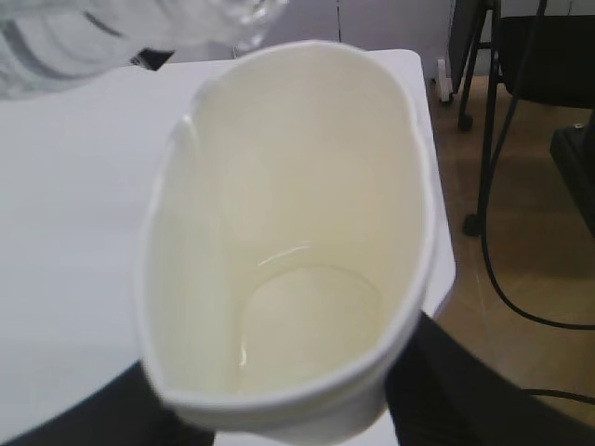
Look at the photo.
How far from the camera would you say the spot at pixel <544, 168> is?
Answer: It's roughly 66.9 in from the lens.
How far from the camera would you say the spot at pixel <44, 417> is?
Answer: It's roughly 11.2 in from the lens.
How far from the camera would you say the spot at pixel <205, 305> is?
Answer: It's roughly 4.3 in from the lens.
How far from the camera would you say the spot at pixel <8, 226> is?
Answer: It's roughly 17.1 in from the lens.
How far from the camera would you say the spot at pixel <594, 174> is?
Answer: It's roughly 13.5 in from the lens.
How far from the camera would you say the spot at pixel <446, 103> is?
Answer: It's roughly 84.1 in from the lens.
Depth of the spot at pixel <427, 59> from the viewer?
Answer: 86.1 in from the camera.
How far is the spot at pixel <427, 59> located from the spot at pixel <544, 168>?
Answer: Close to 31.4 in.
